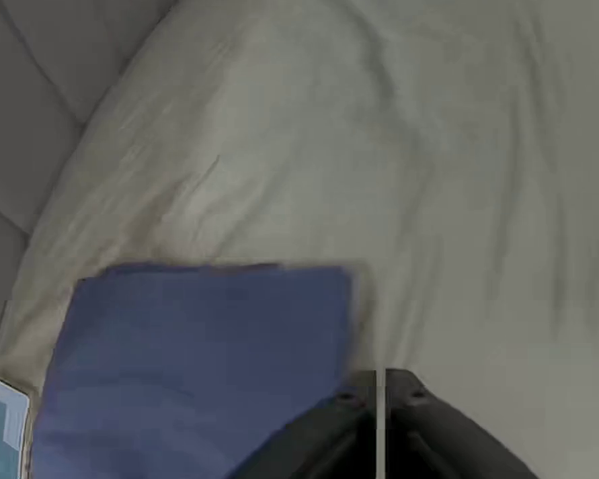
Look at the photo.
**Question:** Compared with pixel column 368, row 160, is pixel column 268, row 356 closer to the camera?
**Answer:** Yes

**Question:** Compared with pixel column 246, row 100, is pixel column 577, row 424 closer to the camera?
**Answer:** Yes

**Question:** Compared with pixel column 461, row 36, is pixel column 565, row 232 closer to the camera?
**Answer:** Yes

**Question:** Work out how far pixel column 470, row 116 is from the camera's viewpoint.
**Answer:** Its depth is about 30.8 cm.

